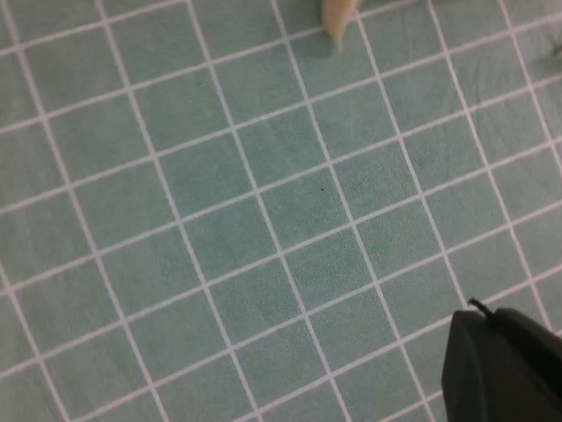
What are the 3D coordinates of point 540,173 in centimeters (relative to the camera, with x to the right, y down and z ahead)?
(17.2, -2.5, 35.3)

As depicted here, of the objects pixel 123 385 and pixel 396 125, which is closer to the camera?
pixel 123 385

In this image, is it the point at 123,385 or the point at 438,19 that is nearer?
the point at 123,385

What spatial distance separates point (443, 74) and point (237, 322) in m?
0.20

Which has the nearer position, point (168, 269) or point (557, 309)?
point (168, 269)

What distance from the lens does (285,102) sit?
1.056 ft

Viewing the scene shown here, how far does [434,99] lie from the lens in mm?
342

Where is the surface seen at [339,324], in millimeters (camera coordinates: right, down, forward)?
(35, 69, 319)

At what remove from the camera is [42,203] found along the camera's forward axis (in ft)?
0.96

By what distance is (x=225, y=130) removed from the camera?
12.33 inches

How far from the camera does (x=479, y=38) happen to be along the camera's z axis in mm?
352

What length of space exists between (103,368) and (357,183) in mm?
182

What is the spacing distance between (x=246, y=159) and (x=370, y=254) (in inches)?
3.76

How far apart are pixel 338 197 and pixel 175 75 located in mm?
121

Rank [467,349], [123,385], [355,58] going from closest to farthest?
[467,349], [123,385], [355,58]

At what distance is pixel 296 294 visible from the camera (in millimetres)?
315

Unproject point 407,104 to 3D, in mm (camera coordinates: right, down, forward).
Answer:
(81, -68, 338)

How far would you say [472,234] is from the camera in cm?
34.0

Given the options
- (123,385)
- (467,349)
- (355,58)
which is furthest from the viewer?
(355,58)

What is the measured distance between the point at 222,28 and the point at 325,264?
0.15 meters

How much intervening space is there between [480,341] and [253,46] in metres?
0.26

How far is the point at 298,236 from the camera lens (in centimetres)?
31.7

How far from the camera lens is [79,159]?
296 mm
